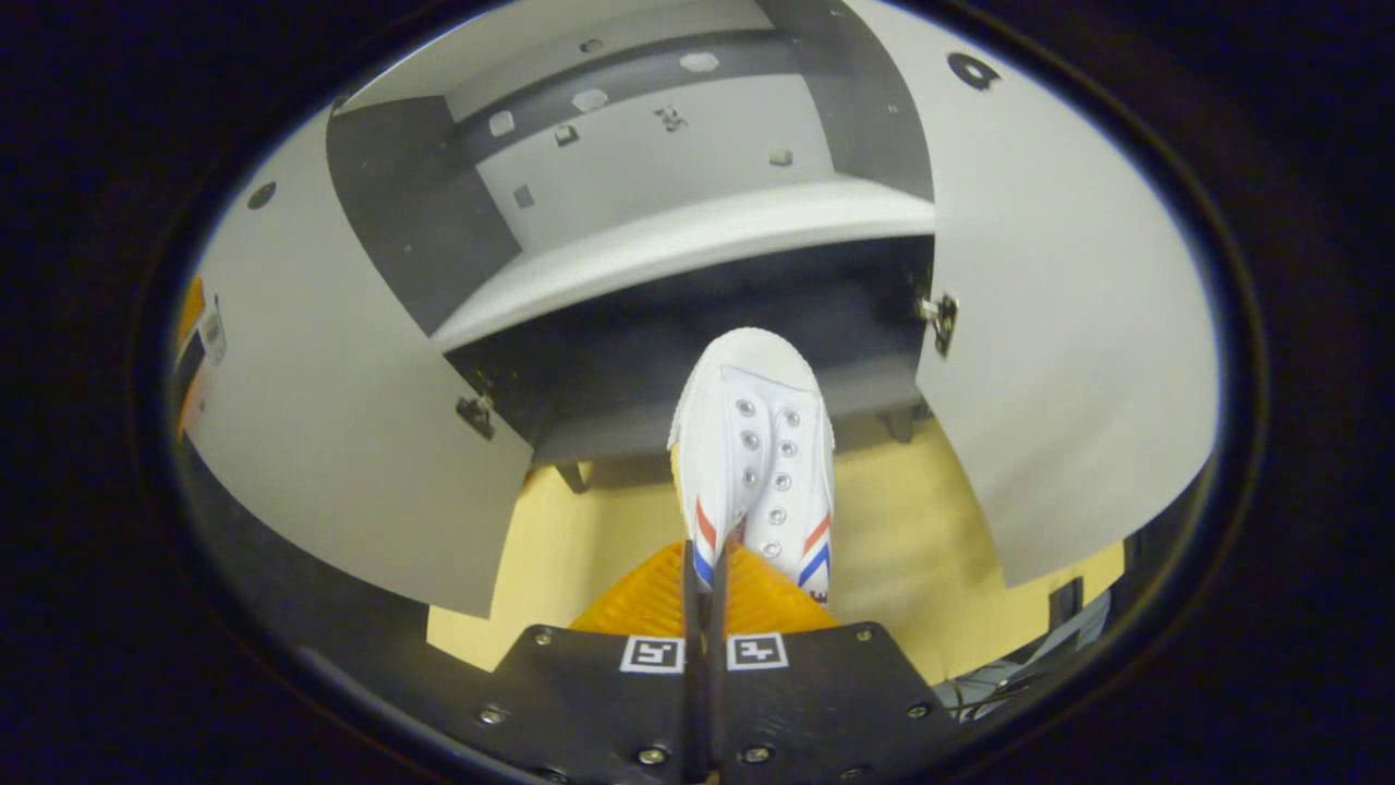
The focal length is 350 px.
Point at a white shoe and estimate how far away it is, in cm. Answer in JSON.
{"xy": [762, 436], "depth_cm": 14.2}
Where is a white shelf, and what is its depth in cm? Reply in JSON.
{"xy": [675, 246], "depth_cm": 24.5}
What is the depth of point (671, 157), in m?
0.353
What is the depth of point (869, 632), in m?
0.061
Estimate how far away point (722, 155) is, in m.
0.351
